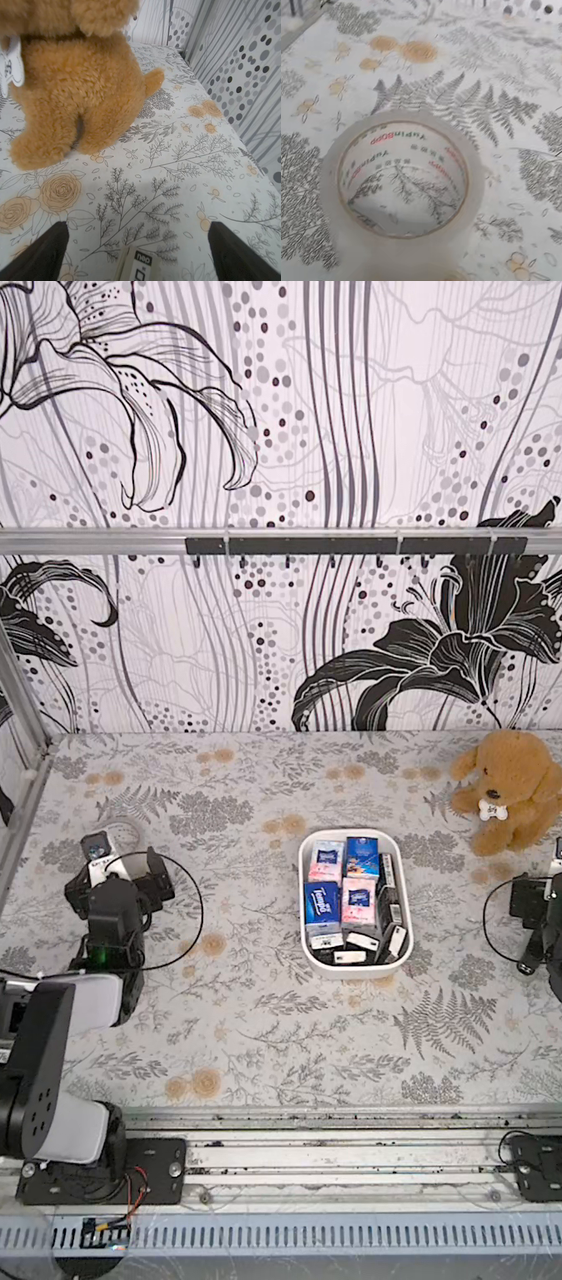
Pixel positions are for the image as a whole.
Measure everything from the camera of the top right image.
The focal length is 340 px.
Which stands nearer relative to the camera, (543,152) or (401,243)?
(401,243)

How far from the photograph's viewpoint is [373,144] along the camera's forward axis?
0.243 metres

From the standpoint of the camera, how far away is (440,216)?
9.52 inches

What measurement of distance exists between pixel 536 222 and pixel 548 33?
0.867 feet

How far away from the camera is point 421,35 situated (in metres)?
0.390

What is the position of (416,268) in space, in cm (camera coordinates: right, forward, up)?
(-0.2, 20.3, -6.6)

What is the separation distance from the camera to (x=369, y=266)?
205 millimetres

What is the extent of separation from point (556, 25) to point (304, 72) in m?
0.321

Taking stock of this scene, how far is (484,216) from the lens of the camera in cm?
24.7

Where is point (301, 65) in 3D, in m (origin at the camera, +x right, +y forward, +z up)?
(-0.121, 0.344, 0.072)

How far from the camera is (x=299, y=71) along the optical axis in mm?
337

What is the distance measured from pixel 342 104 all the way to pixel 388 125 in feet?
0.290

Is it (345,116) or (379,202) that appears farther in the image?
(345,116)

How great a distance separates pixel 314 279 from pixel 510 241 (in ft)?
0.410

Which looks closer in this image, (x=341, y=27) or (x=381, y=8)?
(x=341, y=27)

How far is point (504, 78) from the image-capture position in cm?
35.0

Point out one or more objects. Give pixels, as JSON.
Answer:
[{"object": "clear tape roll", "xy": [401, 180]}]

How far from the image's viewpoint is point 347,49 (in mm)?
363
